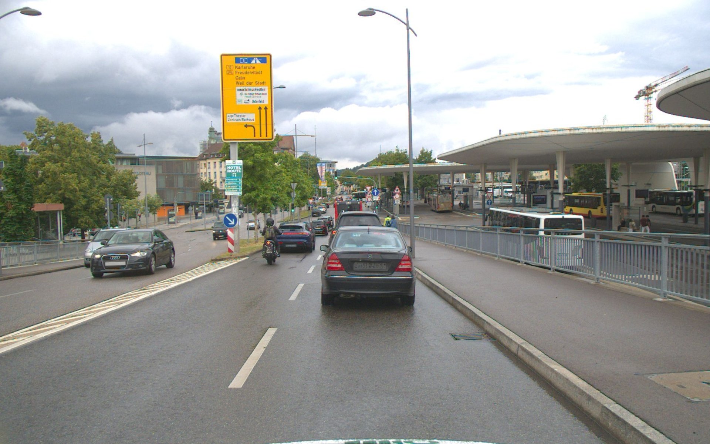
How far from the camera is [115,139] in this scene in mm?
63979

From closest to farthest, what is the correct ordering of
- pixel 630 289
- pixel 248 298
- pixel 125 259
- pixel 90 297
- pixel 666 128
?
pixel 630 289 → pixel 248 298 → pixel 90 297 → pixel 125 259 → pixel 666 128

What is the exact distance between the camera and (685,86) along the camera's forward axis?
58.3ft

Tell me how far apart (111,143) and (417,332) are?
61834 millimetres

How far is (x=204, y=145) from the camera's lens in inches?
1035

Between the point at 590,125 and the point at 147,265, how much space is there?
26.1 m

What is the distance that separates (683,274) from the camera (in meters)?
8.91

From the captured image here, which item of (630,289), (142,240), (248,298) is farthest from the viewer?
(142,240)

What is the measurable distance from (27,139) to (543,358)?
5789cm

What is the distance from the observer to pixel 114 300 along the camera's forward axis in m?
12.1

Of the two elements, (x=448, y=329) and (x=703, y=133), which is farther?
(x=703, y=133)

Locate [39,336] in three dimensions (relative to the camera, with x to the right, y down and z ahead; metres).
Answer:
(-4.17, 1.46, 7.76)

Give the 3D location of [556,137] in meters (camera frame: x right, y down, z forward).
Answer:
(11.74, -4.62, 35.86)

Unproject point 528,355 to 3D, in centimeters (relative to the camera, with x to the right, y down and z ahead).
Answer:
(182, 142, 650)

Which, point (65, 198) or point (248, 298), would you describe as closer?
point (248, 298)

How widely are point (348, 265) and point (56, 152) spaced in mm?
53717

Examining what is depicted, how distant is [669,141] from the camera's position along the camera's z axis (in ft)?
118

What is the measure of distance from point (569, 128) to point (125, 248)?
84.6 feet

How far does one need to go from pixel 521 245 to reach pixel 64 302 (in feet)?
38.6

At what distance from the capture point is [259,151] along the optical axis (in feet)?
119

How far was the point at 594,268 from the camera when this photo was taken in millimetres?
12103

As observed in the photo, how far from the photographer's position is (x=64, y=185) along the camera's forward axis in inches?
2022

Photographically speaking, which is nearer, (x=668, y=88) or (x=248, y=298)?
(x=248, y=298)
